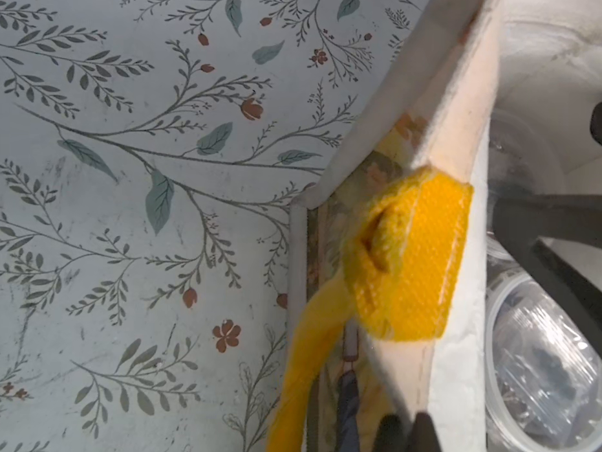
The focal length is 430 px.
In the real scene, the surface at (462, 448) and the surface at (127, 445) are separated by 0.229 metres, point to point.
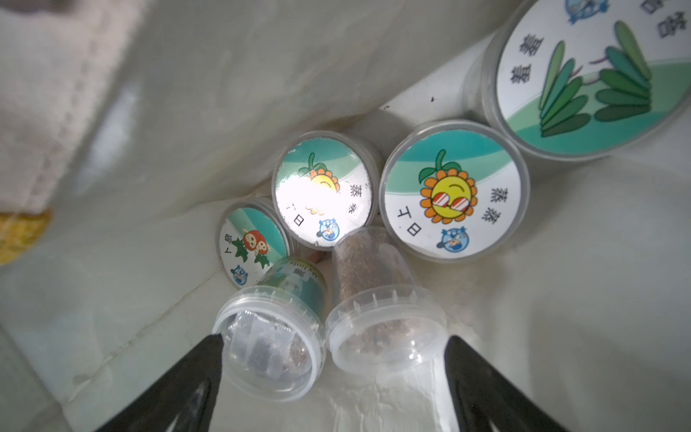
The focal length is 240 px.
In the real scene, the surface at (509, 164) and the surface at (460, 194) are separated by 0.026 metres, point to point.
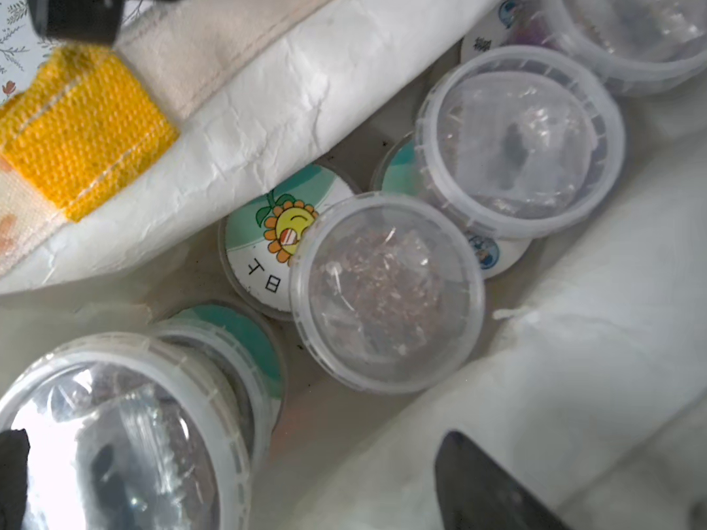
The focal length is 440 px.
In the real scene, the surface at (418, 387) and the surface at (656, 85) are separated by 0.140 metres, point to point.
